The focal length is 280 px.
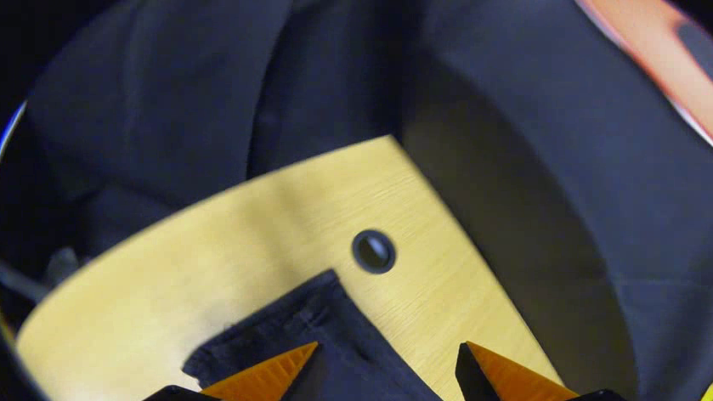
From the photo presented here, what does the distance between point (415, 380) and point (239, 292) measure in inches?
10.49

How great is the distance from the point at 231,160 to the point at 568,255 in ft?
2.056

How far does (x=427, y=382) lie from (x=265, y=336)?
0.238m

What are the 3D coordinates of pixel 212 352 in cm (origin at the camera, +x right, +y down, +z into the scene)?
(-17.3, 18.0, 23.0)

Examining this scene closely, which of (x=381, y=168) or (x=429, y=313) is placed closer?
(x=429, y=313)

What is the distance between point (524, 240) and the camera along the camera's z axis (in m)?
0.312

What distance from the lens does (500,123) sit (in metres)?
0.275

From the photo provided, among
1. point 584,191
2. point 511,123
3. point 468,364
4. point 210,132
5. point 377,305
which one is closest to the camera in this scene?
point 468,364

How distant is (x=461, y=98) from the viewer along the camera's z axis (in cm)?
30.3

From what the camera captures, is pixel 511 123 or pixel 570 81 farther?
pixel 511 123

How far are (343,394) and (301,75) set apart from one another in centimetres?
53.7

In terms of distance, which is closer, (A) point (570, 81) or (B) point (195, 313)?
(A) point (570, 81)

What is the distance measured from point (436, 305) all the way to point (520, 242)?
167 mm

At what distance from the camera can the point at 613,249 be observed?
20.2cm

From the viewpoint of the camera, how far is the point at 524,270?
327 millimetres

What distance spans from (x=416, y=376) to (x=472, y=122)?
393 mm

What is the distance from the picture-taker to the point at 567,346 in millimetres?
293

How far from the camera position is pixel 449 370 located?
31.3 cm

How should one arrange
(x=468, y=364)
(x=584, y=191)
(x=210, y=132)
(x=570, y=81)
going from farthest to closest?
(x=210, y=132) > (x=584, y=191) > (x=570, y=81) > (x=468, y=364)

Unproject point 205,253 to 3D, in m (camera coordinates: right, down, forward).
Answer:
(-0.190, 0.065, 0.295)

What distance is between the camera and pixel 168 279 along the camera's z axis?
259 mm

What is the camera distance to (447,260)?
0.417m

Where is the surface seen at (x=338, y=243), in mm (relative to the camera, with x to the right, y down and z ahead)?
(-25, 66, 370)
